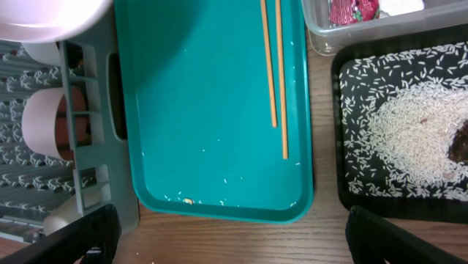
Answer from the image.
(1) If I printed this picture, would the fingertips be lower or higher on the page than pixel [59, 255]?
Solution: Higher.
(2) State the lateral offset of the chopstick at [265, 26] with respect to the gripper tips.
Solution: Right by 1.7 in.
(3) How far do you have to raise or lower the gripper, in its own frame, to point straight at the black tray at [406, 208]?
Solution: Down by 4.8 in.
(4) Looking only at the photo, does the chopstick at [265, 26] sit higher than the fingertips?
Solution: Yes.
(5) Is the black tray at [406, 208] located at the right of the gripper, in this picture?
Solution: Yes.
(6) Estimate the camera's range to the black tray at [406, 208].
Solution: 10.6 in.
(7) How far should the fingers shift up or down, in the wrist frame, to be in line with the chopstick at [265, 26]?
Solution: Up by 2.6 in.
